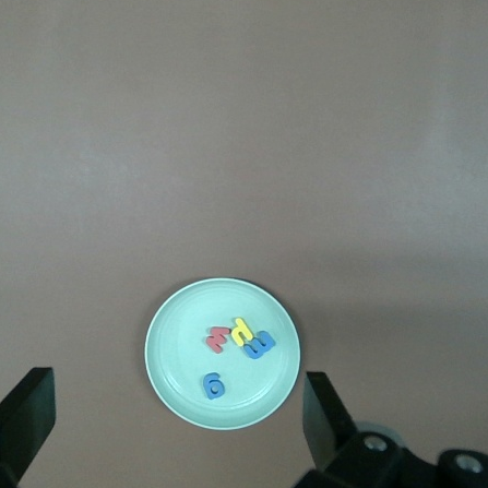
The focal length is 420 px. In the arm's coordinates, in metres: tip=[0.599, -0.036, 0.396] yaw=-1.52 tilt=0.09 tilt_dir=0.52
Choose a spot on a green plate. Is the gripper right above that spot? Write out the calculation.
Green plate: at (226, 389)
Going straight down, the gripper lands at: (211, 279)
Offset right in the image ≈ 0.016 m
Offset up in the image ≈ -0.152 m
Image right, in the arm's axes = (cos(yaw), sin(yaw)) = (cos(-1.52), sin(-1.52)) = (0.051, -0.999)
Image up, in the arm's axes = (-sin(yaw), cos(yaw)) = (0.999, 0.051)
Move = offset right × image right + offset up × image up = 0.016 × (0.051, -0.999) + (-0.152) × (0.999, 0.051) = (-0.151, -0.024) m
New position = tip + move = (0.599, -0.036) + (-0.151, -0.024) = (0.448, -0.060) m
Distance to move = √((-0.151)² + (-0.024)²) = 0.153 m
Lined up (within 0.02 m)? 0.153 ≥ 0.02, so no
